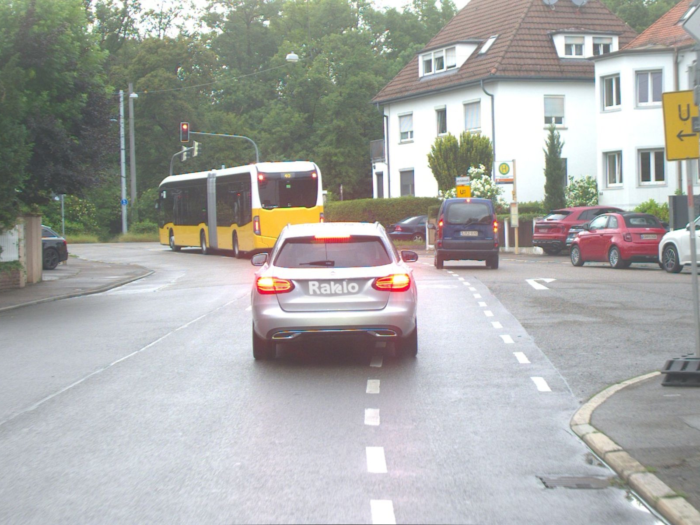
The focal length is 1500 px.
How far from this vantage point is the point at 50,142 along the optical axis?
3607cm

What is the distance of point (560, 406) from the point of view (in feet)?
44.2

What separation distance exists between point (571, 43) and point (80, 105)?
1468 inches

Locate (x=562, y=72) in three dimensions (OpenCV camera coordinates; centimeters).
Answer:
(973, -864, 6864)

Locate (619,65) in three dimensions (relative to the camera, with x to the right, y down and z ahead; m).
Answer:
(10.79, -7.83, 60.13)

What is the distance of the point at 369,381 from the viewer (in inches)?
585

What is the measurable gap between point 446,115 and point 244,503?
6608 centimetres

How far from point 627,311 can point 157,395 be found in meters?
11.0

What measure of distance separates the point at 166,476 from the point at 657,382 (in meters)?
6.62

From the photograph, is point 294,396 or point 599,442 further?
point 294,396

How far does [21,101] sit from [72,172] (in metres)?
3.19

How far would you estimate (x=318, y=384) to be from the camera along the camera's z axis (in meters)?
14.5

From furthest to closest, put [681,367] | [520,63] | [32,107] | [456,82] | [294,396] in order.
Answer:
[456,82] > [520,63] > [32,107] > [681,367] > [294,396]

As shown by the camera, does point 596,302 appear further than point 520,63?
No

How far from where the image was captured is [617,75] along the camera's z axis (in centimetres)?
6027

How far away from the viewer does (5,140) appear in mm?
31396

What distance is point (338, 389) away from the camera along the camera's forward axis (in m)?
14.2

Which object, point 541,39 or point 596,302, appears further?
point 541,39

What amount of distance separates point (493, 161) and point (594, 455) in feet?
169

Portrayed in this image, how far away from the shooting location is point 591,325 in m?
20.3

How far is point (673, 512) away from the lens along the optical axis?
8148 millimetres

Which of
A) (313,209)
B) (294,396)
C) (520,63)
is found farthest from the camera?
(520,63)

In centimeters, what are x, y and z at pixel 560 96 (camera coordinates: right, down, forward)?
(968, -760, 6894)
